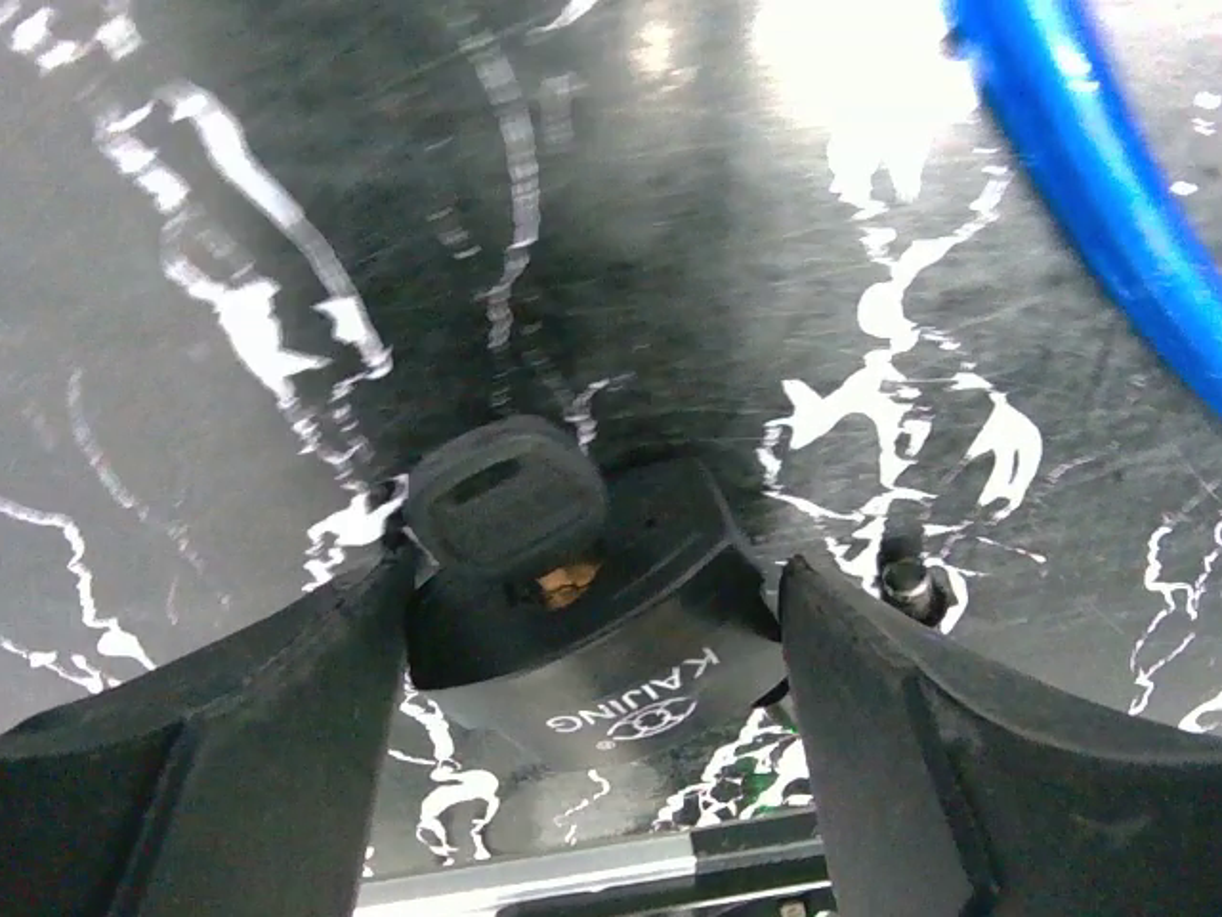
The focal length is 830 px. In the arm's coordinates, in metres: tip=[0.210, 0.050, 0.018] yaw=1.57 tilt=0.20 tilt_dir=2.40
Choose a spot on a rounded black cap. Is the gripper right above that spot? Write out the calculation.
Rounded black cap: at (505, 495)
Spot straight below the gripper: (594, 564)
Gap right in the image ≈ -0.015 m
Gap up in the image ≈ 0.026 m
Image right, in the arm's axes = (cos(yaw), sin(yaw)) = (cos(1.57), sin(1.57)) = (0.001, 1.000)
Image up, in the arm's axes = (-sin(yaw), cos(yaw)) = (-1.000, 0.001)
Move = gap right × image right + gap up × image up = -0.015 × (0.001, 1.000) + 0.026 × (-1.000, 0.001) = (-0.026, -0.015) m
Goal = tip + move = (0.210, 0.050) + (-0.026, -0.015) = (0.184, 0.035) m
Length of the move = √((-0.026)² + (-0.015)²) = 0.030 m
Lined up (within 0.02 m)? 0.030 ≥ 0.02, so no
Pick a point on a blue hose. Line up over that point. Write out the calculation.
Blue hose: at (1131, 247)
Spot straight below the gripper: (594, 564)
Gap right in the image ≈ 0.076 m
Gap up in the image ≈ 0.059 m
Image right, in the arm's axes = (cos(yaw), sin(yaw)) = (cos(1.57), sin(1.57)) = (0.001, 1.000)
Image up, in the arm's axes = (-sin(yaw), cos(yaw)) = (-1.000, 0.001)
Move = gap right × image right + gap up × image up = 0.076 × (0.001, 1.000) + 0.059 × (-1.000, 0.001) = (-0.059, 0.076) m
Goal = tip + move = (0.210, 0.050) + (-0.059, 0.076) = (0.151, 0.126) m
Length of the move = √((-0.059)² + 0.076²) = 0.096 m
Lined up before the move (within 0.02 m)? 0.096 ≥ 0.02, so no
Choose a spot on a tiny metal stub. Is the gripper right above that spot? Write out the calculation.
Tiny metal stub: at (913, 585)
Spot straight below the gripper: (594, 564)
Gap right in the image ≈ 0.063 m
Gap up in the image ≈ -0.013 m
Image right, in the arm's axes = (cos(yaw), sin(yaw)) = (cos(1.57), sin(1.57)) = (0.001, 1.000)
Image up, in the arm's axes = (-sin(yaw), cos(yaw)) = (-1.000, 0.001)
Move = gap right × image right + gap up × image up = 0.063 × (0.001, 1.000) + (-0.013) × (-1.000, 0.001) = (0.013, 0.063) m
Goal = tip + move = (0.210, 0.050) + (0.013, 0.063) = (0.223, 0.113) m
Length of the move = √(0.013² + 0.063²) = 0.064 m
Lined up (within 0.02 m)? 0.064 ≥ 0.02, so no
